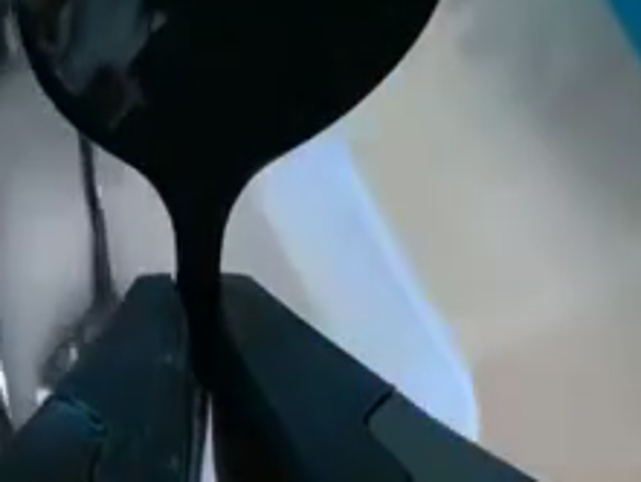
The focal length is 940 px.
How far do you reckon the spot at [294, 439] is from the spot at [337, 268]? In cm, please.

18.5 cm

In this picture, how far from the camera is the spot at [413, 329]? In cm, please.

26.0 cm

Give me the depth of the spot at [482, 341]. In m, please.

0.266 m

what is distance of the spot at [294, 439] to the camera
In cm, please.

7.0 cm

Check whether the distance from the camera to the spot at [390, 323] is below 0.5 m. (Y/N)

Y

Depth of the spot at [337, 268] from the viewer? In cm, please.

25.5 cm

